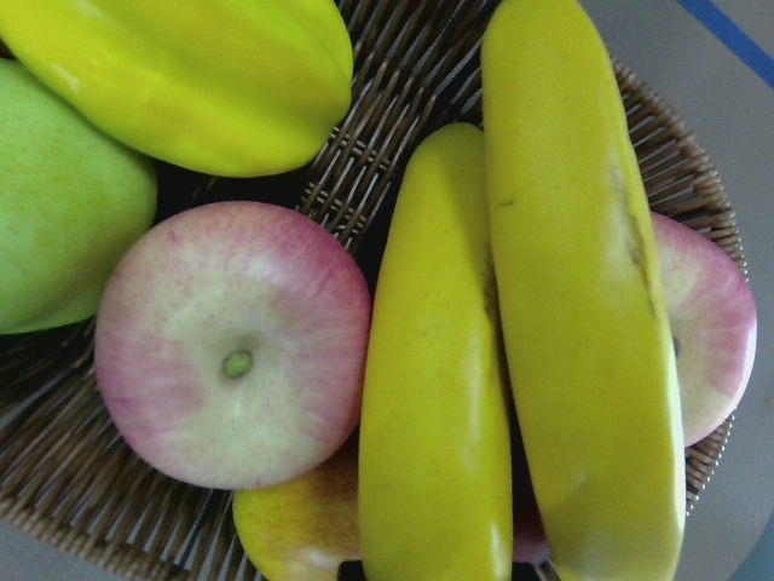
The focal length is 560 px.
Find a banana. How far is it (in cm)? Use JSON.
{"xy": [589, 354], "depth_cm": 12.9}
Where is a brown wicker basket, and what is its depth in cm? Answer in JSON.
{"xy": [76, 489], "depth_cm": 18.7}
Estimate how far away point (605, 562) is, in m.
0.137
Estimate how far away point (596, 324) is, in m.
0.129
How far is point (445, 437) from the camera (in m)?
0.137
